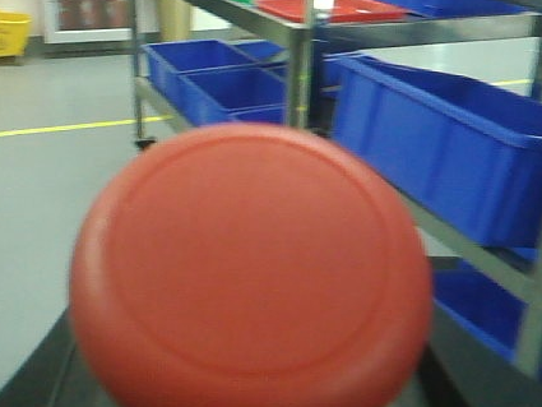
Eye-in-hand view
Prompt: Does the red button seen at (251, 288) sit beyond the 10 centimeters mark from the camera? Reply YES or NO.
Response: NO

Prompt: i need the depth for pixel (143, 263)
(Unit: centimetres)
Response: 7.4

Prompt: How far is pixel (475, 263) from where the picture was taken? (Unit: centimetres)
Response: 95.0

